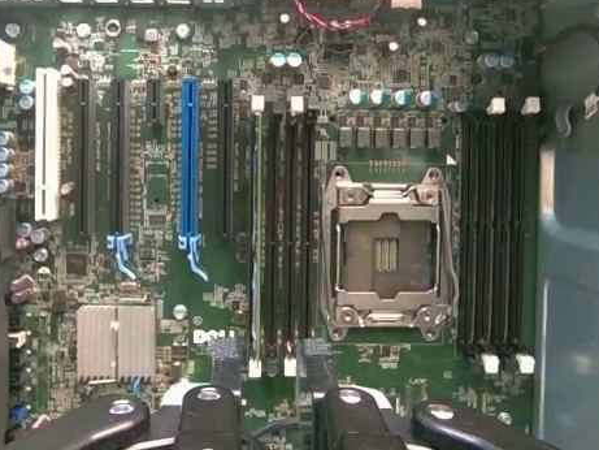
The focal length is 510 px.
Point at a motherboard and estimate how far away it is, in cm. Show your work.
Pixel: (254, 177)
Edges: (11, 202), (535, 203)
Span in pixels = sqrt((535 - 11)^2 + (203 - 202)^2) = 524 px
True span ≈ 31.3 cm
Distance = focal length * true span / span in pixels = 510 * 31.3 / 524 = 30.5 cm
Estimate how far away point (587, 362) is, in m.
0.263
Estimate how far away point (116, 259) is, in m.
0.305
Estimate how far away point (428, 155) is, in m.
0.305
